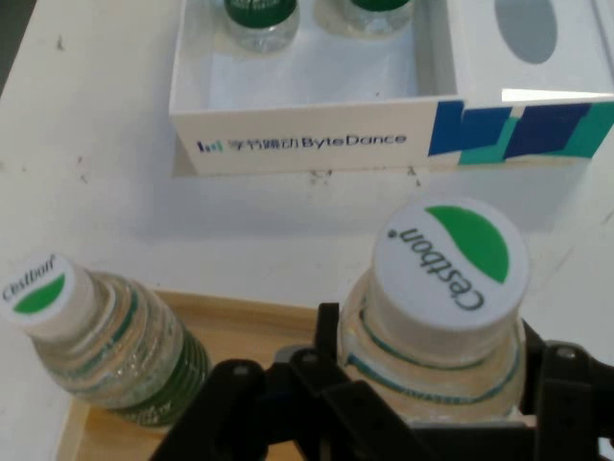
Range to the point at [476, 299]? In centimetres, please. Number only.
12.3
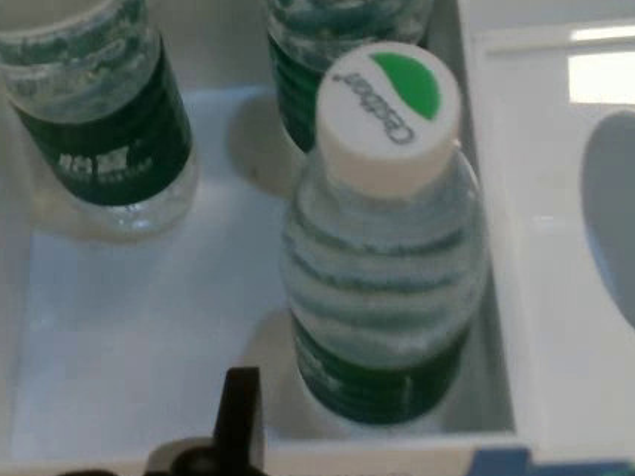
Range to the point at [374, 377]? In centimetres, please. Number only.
27.7
